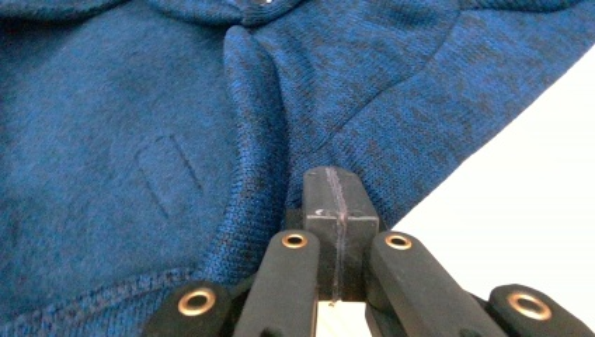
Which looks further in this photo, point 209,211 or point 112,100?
point 112,100

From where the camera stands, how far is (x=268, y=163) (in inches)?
4.00

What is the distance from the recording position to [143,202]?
108 millimetres

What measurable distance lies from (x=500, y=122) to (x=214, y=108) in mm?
108

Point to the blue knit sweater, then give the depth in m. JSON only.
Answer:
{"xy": [176, 141], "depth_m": 0.124}

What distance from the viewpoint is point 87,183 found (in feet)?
0.386

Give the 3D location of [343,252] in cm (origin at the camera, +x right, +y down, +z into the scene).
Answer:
(1.1, 2.1, 7.5)

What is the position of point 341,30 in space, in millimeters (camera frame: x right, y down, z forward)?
(21, -65, 144)

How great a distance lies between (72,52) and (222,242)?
0.495 ft

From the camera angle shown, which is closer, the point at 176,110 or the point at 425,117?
the point at 425,117

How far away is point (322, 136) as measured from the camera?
111 millimetres

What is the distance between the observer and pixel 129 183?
0.377 ft

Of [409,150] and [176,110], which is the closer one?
[409,150]

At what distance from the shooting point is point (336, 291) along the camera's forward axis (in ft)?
0.252

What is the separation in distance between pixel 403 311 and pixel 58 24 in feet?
0.751

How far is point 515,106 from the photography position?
0.103m

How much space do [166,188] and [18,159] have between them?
0.250 ft

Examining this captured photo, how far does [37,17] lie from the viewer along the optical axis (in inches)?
7.09
